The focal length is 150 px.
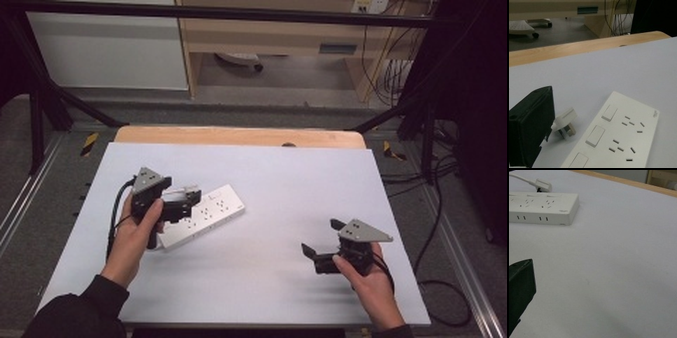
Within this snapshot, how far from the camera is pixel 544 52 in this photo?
1.347 ft

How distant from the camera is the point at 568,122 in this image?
0.202 metres

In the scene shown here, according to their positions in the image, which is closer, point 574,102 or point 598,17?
point 574,102

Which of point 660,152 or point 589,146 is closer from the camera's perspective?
point 589,146

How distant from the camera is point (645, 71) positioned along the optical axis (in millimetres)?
360

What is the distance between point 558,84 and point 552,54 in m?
0.141

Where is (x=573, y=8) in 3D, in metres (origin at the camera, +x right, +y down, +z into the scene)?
(-0.168, -0.662, 1.343)

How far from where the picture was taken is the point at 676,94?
30.9 cm

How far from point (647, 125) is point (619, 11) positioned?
1.567 meters

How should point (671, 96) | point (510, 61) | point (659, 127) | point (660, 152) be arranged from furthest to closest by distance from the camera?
point (510, 61) > point (671, 96) > point (659, 127) > point (660, 152)

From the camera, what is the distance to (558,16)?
4.362 ft

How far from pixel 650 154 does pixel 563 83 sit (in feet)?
0.638

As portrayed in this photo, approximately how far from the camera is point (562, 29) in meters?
1.909

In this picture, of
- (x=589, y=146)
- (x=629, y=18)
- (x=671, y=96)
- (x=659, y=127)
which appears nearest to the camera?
(x=589, y=146)

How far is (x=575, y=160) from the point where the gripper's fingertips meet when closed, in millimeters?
105

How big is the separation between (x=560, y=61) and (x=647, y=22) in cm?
121.8

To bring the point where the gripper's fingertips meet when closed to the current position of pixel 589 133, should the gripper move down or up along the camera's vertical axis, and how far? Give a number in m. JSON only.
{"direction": "down", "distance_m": 0.057}

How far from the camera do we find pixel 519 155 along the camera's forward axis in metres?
0.065

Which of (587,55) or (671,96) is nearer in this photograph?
(671,96)

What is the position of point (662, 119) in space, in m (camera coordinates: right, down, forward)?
(0.121, 0.061, 0.257)

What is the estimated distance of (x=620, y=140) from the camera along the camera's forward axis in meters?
0.196

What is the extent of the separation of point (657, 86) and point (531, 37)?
65.60 inches

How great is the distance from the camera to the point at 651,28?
1.292 meters

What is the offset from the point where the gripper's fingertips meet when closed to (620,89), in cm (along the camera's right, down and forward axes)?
(4.0, 0.4, 19.0)

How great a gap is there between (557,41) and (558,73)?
4.742 ft

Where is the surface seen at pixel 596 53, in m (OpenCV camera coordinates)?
(0.011, -0.079, 0.396)

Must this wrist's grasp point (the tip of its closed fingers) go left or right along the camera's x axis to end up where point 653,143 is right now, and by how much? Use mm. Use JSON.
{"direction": "right", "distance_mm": 75}
